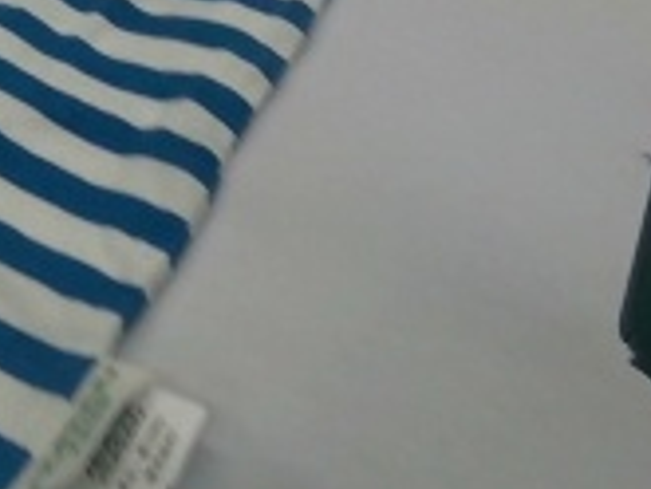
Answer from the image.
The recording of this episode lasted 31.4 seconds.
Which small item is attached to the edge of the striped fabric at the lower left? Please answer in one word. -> Tag
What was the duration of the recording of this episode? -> The recording of this episode lasted 31.4 seconds.
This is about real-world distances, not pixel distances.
Straight-line distance, the spot at pixel (491, 364) to the spot at pixel (175, 175)? Roughly is fine. -> 3 inches.
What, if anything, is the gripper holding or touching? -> The gripper is not visibly holding or touching anything.
how far the spot at pixel (400, 376) from the spot at pixel (538, 147)
Roughly is fine. -> 3 inches.
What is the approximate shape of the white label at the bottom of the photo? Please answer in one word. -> Rectangular
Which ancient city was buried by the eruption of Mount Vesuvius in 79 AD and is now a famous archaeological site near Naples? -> The ancient city was Pompeii.
Between the spot at (116, 463) and the spot at pixel (400, 376), what's closest to the camera? -> The spot at (116, 463).
Using depth, how far is the spot at pixel (408, 423) from the spot at (116, 463)? Roughly is fine. -> 2 inches.
